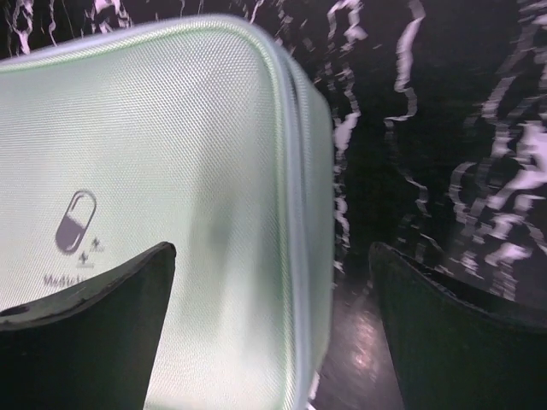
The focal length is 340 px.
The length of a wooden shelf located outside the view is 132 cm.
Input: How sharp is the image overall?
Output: The image is somewhat soft and blurry, particularly toward its edges.
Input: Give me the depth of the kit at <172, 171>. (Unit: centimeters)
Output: 17.1
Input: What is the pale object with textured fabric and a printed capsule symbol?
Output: It is a medicine pouch or case.
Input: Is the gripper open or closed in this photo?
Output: It is open.
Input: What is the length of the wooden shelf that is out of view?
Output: The wooden shelf is 132 cm long.
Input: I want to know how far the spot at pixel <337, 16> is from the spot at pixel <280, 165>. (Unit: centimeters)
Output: 15.0
